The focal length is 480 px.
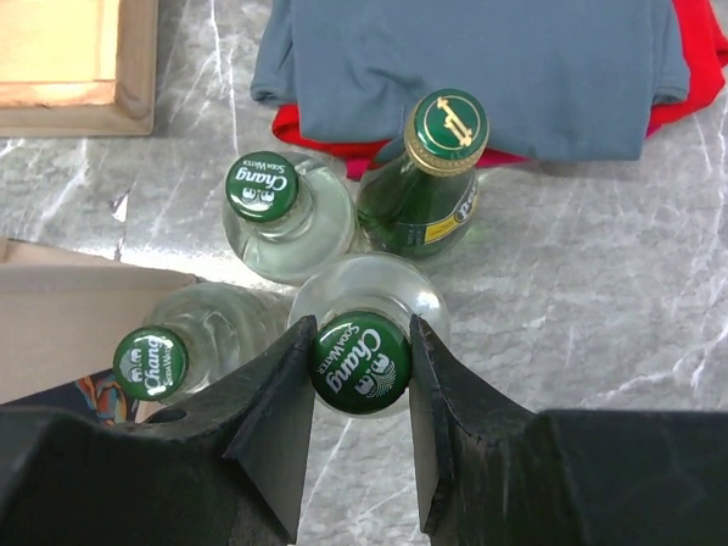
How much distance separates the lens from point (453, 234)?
0.246 m

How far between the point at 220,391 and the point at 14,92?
0.316 m

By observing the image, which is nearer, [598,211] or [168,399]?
[168,399]

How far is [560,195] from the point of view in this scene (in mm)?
345

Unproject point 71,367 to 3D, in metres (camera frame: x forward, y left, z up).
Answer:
(0.227, 0.137, -0.044)

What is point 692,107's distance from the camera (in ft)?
1.037

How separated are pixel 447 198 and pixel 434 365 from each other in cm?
11.3

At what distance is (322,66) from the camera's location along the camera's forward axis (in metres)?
0.304

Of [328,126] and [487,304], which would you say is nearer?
[328,126]

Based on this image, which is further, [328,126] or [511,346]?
[511,346]

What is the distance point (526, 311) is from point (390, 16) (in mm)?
217

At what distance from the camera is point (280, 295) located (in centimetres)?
34.3

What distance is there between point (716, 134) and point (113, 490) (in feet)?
1.439

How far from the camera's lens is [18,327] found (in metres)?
0.193

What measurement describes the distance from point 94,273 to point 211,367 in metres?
0.094

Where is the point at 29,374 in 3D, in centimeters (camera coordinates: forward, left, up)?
(20.1, 13.8, -4.2)

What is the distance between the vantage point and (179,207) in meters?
0.347

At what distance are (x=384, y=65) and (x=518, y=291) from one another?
179mm

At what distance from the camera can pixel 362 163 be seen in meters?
0.332

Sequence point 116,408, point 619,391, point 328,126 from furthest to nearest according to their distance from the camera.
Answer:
point 619,391 > point 328,126 > point 116,408

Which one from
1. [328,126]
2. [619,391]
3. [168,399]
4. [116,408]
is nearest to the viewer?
[168,399]

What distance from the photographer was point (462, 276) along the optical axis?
1.121 feet

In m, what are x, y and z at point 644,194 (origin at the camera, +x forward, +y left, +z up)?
(0.344, -0.208, 0.058)
